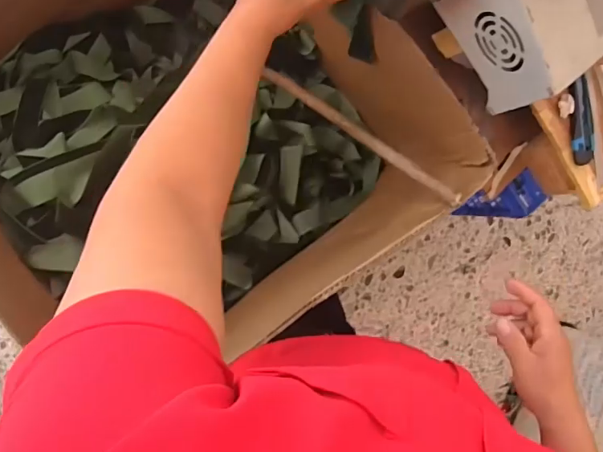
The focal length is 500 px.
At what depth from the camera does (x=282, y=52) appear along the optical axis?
934mm

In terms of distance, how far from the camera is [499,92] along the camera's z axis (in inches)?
21.69

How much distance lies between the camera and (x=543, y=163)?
69.3cm

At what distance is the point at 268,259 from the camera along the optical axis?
833 mm

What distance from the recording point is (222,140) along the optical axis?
0.36 metres

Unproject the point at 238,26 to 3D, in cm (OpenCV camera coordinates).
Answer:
(-5.7, -17.1, 40.3)

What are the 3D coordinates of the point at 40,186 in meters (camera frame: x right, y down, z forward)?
(-0.368, -0.046, 0.627)

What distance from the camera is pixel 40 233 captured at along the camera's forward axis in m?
0.65

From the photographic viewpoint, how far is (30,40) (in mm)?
717

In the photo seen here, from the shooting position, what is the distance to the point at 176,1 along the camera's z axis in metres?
0.99

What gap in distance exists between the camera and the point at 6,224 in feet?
2.17
